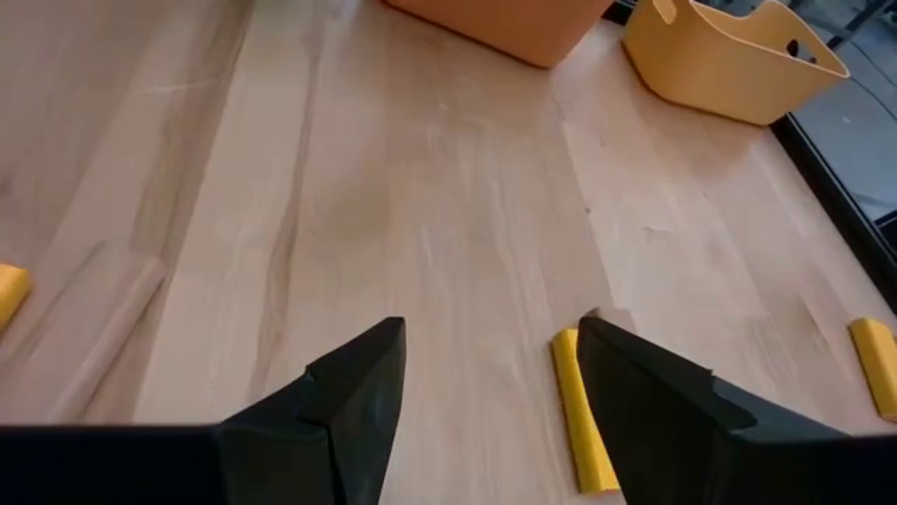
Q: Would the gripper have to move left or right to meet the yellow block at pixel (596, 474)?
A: Right
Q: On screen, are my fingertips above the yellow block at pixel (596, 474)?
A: Yes
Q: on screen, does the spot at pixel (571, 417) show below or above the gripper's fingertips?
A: Below
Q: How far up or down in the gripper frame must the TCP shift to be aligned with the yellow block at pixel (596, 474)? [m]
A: Down: 0.104 m
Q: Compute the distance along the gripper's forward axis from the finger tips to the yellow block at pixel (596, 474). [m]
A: Approx. 0.056 m
